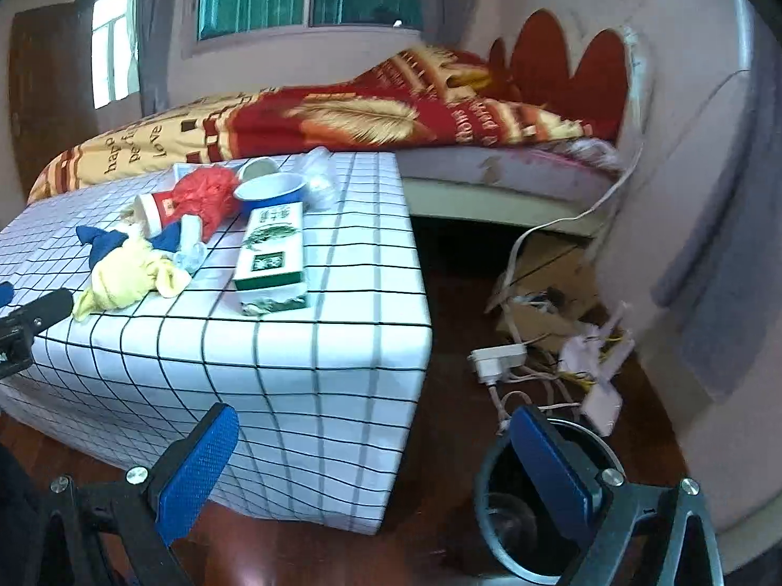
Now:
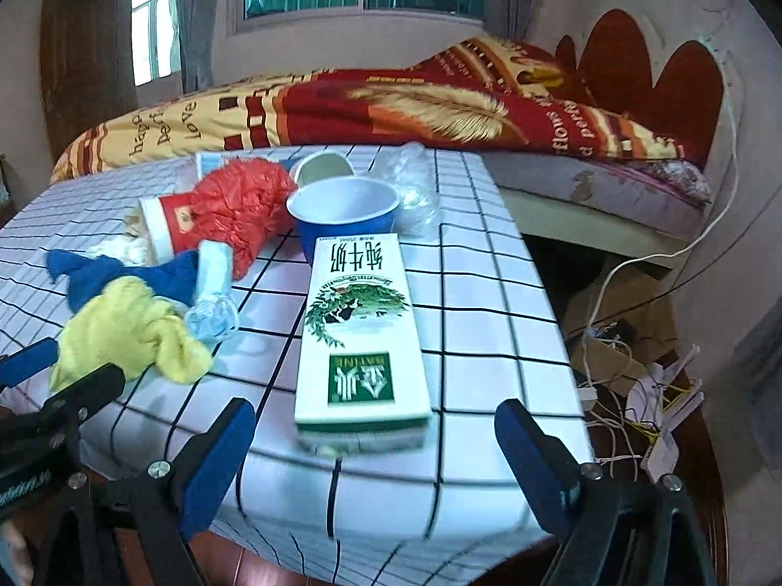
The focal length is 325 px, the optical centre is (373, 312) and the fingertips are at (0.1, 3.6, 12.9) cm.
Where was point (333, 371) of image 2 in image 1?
[255, 260]
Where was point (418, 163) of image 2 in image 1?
[322, 160]
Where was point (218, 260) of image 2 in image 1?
[194, 224]
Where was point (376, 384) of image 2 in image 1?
[276, 262]
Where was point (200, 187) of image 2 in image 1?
[179, 185]
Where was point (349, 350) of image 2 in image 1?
[264, 252]
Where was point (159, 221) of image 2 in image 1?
[152, 208]
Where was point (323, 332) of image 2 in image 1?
[251, 247]
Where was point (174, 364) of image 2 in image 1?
[165, 286]
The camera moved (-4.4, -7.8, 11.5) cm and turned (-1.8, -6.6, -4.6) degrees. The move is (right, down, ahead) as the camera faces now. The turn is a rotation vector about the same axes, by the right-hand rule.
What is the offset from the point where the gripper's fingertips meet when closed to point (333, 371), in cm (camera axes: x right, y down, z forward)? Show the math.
Match in image 1: (255, 260)
Lens distortion: small
Corrected for the turn = (255, 260) rotated by (1.8, 6.6, 4.6) degrees = (300, 244)
Disparity in y = 244 - 371 = -127 px
Pixels from centre = 244 - 312 = -68 px
Depth = (focal length · move down - pixels from centre · move ahead) / disparity = (325 · (-7.8) - (-68) · 11.5) / (-127) = (-2535 - (-782)) / (-127) = -1753 / (-127) = 13.8 cm
Right of the camera = (x - centre x) · depth / focal length = (333 - 373) · 13.8 / 325 = -1.7 cm
Down from the camera = (y - centre y) · depth / focal length = (371 - 312) · 13.8 / 325 = 2.5 cm
Offset = (right, down, depth) - fingertips = (-1.7, 2.5, 13.8) - (0.1, 3.6, 12.9) = (-1.8, -1.1, 0.9) cm
Between the fingers? maybe
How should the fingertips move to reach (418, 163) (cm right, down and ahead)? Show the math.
Match in image 1: (322, 160)
Lens distortion: too large to triangulate
Depth by eye ≈ 24.7 cm
Right of the camera ≈ 3.7 cm
Down from the camera ≈ -12.3 cm
Offset = (right, down, depth) - fingertips = (3.7, -12.3, 24.7) - (0.1, 3.6, 12.9) = (3.6, -15.9, 11.8) cm
Between the fingers? no
